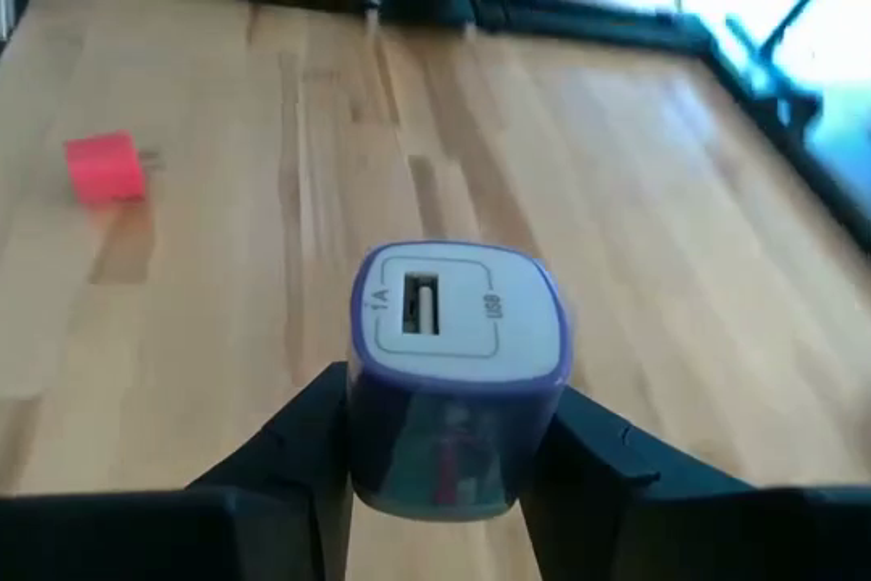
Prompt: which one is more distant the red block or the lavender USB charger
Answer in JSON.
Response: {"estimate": "red block"}

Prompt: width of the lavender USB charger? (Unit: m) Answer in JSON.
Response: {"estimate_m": 0.028}

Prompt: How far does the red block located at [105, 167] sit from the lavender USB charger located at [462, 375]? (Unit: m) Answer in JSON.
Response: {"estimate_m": 0.329}

